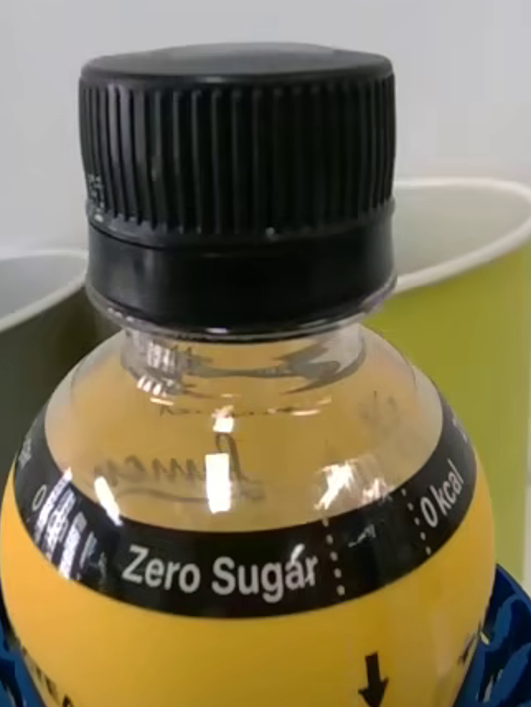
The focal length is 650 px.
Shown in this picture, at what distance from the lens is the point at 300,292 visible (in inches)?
2.89

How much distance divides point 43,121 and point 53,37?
0.047 metres

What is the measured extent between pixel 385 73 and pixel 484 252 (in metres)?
0.165

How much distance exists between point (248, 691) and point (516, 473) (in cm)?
25.2

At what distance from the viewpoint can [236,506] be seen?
0.250ft

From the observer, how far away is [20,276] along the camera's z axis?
39.2 centimetres

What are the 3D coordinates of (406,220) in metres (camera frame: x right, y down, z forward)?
(0.081, -0.077, 0.370)

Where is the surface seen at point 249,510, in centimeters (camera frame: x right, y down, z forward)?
(-0.2, 1.8, 7.6)

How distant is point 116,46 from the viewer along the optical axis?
0.353 meters

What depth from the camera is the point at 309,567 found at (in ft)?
0.249

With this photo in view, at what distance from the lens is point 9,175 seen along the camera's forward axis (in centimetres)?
38.5

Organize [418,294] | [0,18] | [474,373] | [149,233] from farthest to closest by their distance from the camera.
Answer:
[0,18], [474,373], [418,294], [149,233]

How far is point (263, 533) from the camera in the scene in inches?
2.98

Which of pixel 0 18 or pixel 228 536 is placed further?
pixel 0 18

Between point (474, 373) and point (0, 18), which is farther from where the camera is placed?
point (0, 18)

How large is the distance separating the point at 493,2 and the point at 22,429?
0.326 m

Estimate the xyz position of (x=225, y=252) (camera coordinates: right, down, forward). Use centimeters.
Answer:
(-0.4, -1.1, 7.0)

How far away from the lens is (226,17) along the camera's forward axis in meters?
0.344

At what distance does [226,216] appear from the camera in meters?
0.069

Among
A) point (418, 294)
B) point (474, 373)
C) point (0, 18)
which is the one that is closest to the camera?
point (418, 294)

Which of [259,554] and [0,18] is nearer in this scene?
[259,554]

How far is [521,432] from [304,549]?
0.247 metres
